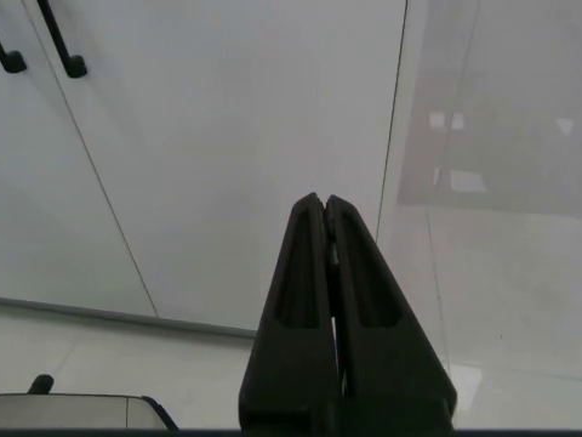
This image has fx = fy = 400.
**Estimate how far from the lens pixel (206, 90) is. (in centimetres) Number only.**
43.4

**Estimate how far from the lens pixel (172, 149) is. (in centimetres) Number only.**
49.5

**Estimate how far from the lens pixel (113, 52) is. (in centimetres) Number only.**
42.6

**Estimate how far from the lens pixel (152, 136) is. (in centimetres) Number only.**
48.7

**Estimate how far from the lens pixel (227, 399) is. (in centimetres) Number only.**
73.2

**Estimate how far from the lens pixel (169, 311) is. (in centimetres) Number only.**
73.8

